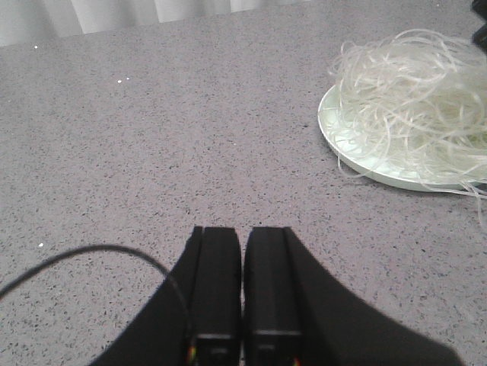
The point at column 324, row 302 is 17.7 cm above the tabletop.
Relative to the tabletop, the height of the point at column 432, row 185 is 1.6 cm.
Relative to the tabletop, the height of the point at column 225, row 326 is 17.6 cm.
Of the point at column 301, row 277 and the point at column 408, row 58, the point at column 301, row 277 is higher.
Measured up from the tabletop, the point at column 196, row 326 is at 17.7 cm.
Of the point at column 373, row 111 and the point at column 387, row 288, the point at column 373, row 111 is higher.
